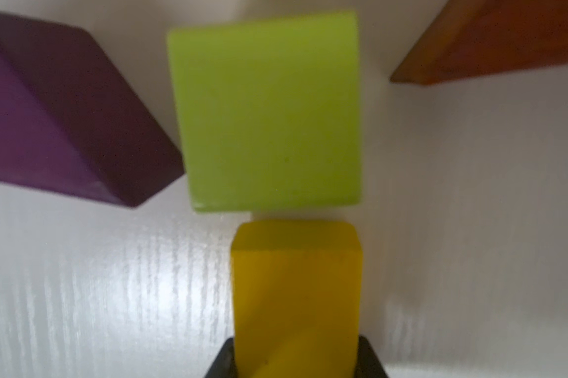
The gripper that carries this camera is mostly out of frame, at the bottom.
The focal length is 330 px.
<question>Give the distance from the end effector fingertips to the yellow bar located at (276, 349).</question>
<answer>approximately 2.3 cm</answer>
